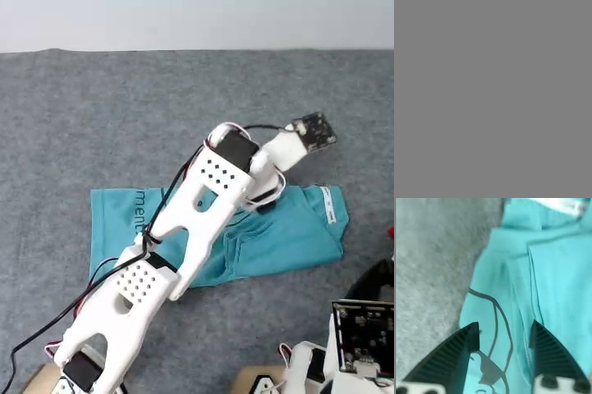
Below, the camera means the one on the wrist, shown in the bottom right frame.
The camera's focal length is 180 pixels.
(1) closer to camera: the point at x=408, y=298 or the teal shirt at pixel x=555, y=279?
Solution: teal shirt at pixel x=555, y=279
(2) closer to camera: the point at x=551, y=318 or the point at x=430, y=356?
Solution: point at x=430, y=356
(3) closer to camera: the point at x=561, y=308 or the point at x=495, y=340?
Solution: point at x=561, y=308
(4) Quick one: depth of the point at x=584, y=325? Report lengths in millimetres. Number only.
Solution: 160
